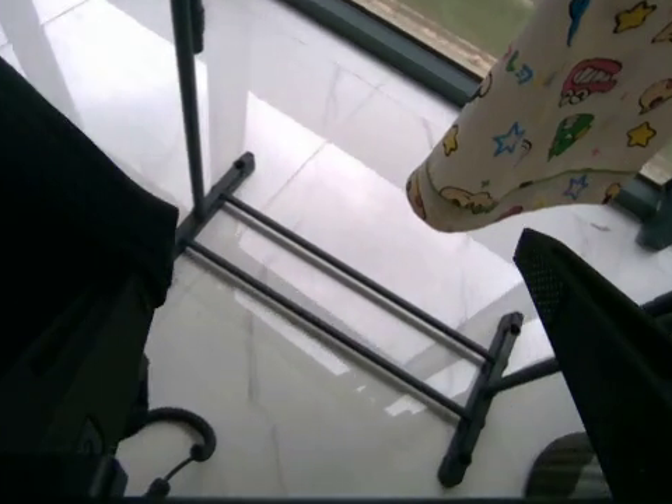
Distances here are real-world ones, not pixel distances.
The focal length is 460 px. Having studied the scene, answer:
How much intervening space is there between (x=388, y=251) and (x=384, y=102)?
1.522 ft

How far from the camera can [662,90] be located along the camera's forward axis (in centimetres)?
35.9

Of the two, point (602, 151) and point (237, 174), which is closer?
point (602, 151)

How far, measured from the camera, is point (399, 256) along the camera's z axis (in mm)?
1064

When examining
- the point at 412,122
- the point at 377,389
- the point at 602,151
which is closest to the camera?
the point at 602,151

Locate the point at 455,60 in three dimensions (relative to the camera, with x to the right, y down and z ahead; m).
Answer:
(0.337, -0.543, 1.309)

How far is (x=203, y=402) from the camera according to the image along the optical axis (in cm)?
82.4

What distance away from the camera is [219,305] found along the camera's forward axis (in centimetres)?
91.1

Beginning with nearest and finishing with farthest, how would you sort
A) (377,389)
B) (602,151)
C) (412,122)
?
(602,151), (377,389), (412,122)

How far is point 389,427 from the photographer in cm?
88.5

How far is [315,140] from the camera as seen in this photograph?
1159 millimetres

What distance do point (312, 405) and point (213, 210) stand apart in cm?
46.4

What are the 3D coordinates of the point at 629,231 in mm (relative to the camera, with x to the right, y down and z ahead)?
(787, -55, 1265)

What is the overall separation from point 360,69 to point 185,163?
1.944 feet

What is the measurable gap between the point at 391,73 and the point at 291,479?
1093mm

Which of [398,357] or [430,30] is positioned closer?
[398,357]

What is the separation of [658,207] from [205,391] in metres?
1.24

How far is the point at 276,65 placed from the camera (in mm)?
1246

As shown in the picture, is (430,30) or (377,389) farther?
(430,30)

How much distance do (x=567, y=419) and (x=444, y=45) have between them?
1.00m

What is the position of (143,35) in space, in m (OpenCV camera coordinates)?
(-0.520, -0.584, 1.183)

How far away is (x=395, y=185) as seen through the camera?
1.15m

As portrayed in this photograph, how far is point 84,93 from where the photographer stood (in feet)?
3.48
